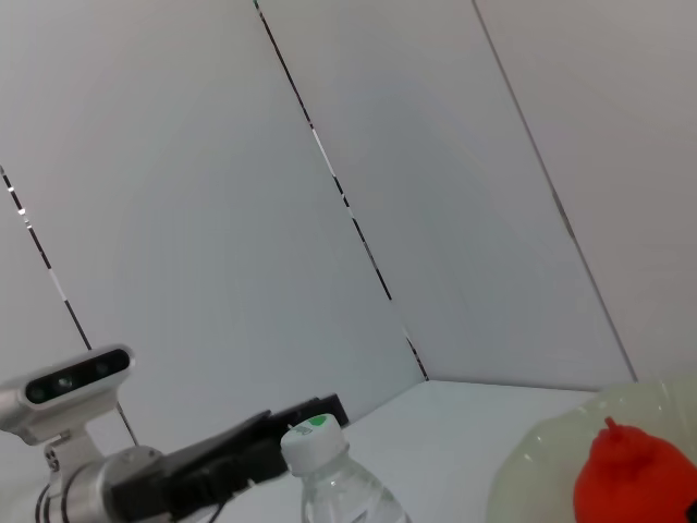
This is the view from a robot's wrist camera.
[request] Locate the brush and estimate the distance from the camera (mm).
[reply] No brush in this image.
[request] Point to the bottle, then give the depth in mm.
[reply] (326, 479), 344 mm
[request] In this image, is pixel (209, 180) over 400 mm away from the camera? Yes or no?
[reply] Yes.
